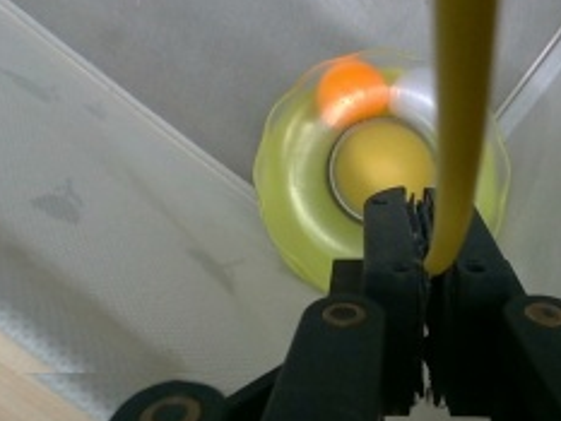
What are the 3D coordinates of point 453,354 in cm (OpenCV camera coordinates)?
(2.7, 2.2, 7.8)

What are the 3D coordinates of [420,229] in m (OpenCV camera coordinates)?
(0.028, 0.004, 0.100)

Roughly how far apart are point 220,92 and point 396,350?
208 mm

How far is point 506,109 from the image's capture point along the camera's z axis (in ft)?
0.797

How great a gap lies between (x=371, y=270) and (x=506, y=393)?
27mm

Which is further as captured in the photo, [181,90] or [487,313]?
[181,90]

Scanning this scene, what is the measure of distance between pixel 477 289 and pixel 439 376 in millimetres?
17

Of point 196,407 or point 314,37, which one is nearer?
point 196,407

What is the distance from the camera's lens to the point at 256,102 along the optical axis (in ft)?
0.867

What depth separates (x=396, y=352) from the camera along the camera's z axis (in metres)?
0.081

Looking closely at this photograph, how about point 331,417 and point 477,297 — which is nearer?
point 331,417

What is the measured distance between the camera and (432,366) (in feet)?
0.281

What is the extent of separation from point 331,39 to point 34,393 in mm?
246

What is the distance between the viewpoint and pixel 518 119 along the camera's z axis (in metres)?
0.241

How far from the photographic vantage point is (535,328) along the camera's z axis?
6.5cm

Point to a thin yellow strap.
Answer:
(465,56)

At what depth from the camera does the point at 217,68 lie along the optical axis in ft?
0.872

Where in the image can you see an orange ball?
(352,90)

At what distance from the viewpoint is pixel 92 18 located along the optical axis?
0.894 feet

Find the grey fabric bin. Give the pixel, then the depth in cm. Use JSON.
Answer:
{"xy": [75, 56], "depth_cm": 27.6}
